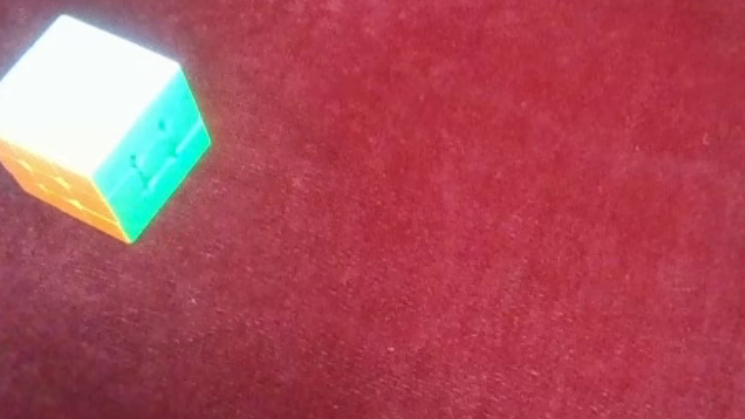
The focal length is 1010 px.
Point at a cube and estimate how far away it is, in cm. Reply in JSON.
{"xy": [91, 126], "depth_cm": 37.5}
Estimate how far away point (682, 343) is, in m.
0.383
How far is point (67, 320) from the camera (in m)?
0.390
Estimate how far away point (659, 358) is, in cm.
38.0
